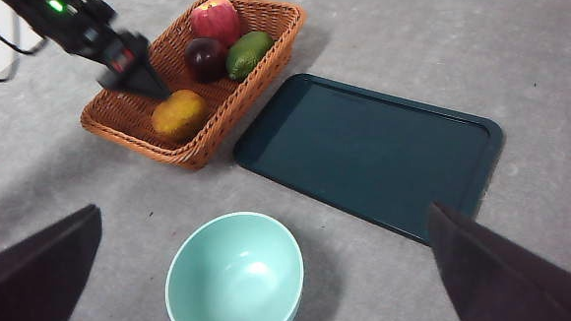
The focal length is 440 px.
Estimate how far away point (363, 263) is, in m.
0.41
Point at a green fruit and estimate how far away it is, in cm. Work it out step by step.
Location: (252, 45)
Edges: (228, 73), (264, 33)
Size in the image = sqrt((264 - 228)**2 + (73 - 33)**2) = 54 px
Actual size ~ 7.5 cm
Depth = focal length * actual size / size in the image = 440 * 7.5 / 54 = 61.1 cm
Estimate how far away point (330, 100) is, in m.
0.56
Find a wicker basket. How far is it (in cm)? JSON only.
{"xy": [116, 116], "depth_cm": 58.8}
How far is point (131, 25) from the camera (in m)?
0.81
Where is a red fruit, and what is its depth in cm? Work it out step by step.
Location: (215, 18)
Edges: (190, 22), (238, 22)
Size in the image = 238 - 190 = 48 px
Actual size ~ 7.0 cm
Depth = focal length * actual size / size in the image = 440 * 7.0 / 48 = 64.2 cm
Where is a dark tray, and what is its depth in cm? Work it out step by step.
Location: (377, 156)
Edges: (265, 107), (482, 191)
Size in the image = sqrt((482 - 265)**2 + (191 - 107)**2) = 233 px
Actual size ~ 26.8 cm
Depth = focal length * actual size / size in the image = 440 * 26.8 / 233 = 50.6 cm
